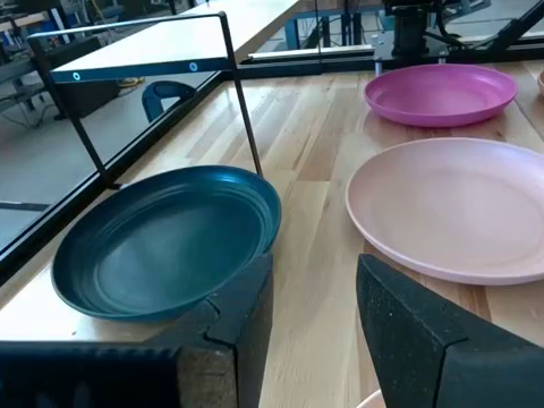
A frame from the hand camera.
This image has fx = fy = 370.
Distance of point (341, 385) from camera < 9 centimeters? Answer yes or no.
no

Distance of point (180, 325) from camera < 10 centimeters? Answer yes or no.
yes

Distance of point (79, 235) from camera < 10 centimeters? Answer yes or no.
no

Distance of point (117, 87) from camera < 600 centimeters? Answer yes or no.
yes

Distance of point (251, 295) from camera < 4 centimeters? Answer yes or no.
no

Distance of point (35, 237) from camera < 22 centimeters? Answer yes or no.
no

